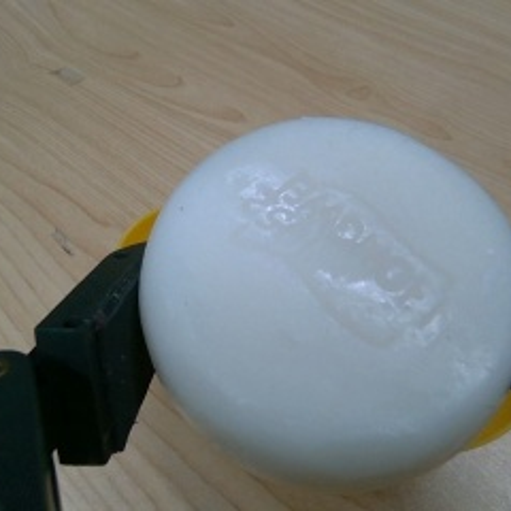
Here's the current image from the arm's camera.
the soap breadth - 6.1 centimeters
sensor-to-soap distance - 7.0 centimeters
